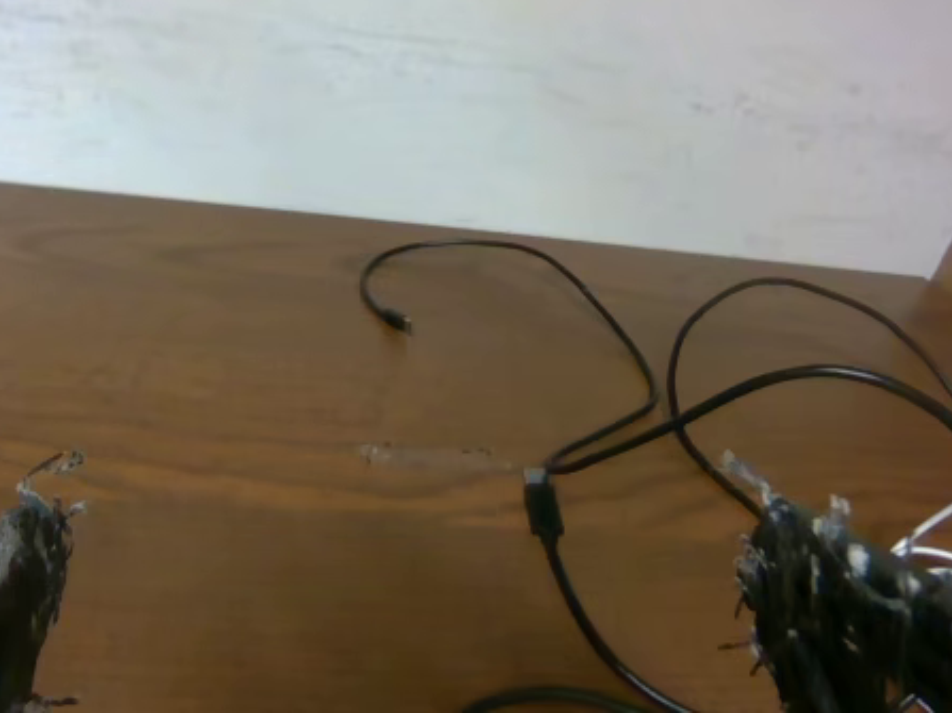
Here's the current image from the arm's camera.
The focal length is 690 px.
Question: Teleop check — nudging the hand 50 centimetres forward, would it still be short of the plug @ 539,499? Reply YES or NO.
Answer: NO.

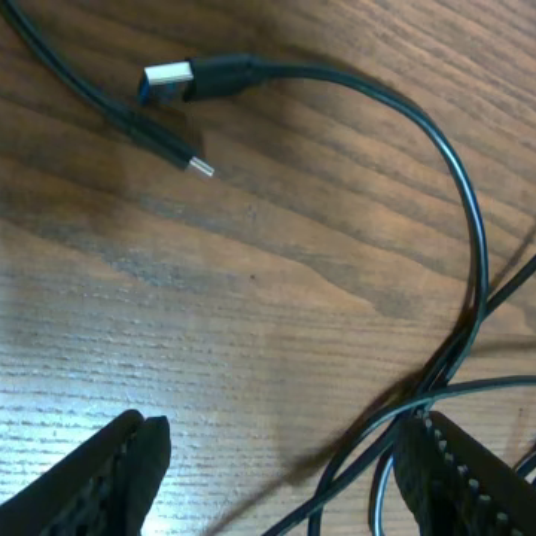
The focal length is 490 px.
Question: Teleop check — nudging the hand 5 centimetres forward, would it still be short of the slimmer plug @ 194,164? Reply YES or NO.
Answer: YES.

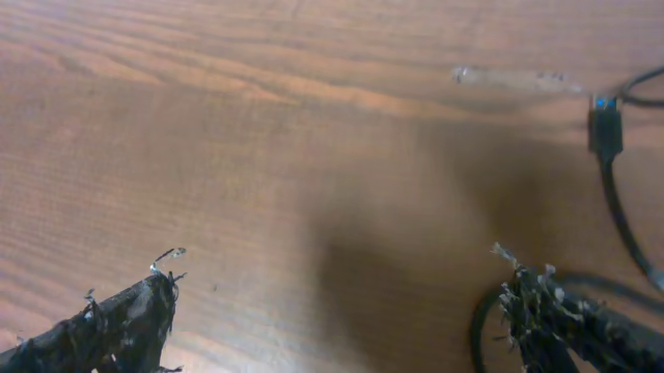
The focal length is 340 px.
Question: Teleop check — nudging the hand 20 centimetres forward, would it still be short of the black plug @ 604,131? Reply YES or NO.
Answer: NO.

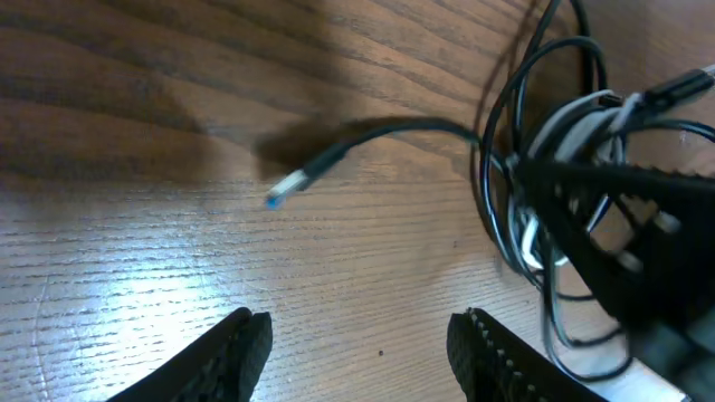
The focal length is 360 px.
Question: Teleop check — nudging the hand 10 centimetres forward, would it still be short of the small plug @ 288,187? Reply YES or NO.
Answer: NO.

